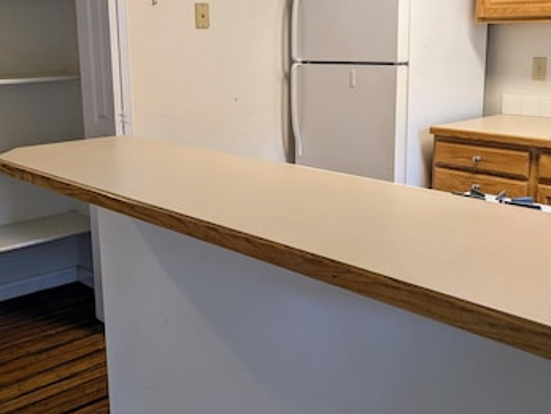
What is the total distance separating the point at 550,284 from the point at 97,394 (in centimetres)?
218

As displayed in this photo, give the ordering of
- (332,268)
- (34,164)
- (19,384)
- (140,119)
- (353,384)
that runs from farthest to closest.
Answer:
(140,119), (19,384), (34,164), (353,384), (332,268)

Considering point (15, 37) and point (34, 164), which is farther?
point (15, 37)

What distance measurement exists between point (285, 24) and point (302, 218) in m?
2.79

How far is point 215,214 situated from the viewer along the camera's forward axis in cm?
123

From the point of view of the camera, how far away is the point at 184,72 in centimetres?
341

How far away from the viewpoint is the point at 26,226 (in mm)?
3510

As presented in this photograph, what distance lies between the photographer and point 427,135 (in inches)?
138

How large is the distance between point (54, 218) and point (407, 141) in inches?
72.4

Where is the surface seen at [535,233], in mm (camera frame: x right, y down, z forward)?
(415, 43, 1114)

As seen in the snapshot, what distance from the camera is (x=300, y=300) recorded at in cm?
143

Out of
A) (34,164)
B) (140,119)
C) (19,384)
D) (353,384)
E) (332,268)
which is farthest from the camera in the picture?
(140,119)

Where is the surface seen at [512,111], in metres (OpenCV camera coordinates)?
(1.27, -0.51, 3.73)

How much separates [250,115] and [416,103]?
89cm

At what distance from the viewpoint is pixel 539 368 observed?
3.49 ft

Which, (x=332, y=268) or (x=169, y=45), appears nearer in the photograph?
(x=332, y=268)

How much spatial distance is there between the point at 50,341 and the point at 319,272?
2465mm

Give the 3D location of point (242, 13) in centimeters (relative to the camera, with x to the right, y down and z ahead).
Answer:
(-17, -100, 360)

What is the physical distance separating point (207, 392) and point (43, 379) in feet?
4.39

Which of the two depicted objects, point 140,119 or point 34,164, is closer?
point 34,164

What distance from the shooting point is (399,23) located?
3255 mm

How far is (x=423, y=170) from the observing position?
3548 millimetres

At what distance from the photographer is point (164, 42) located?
10.8 ft
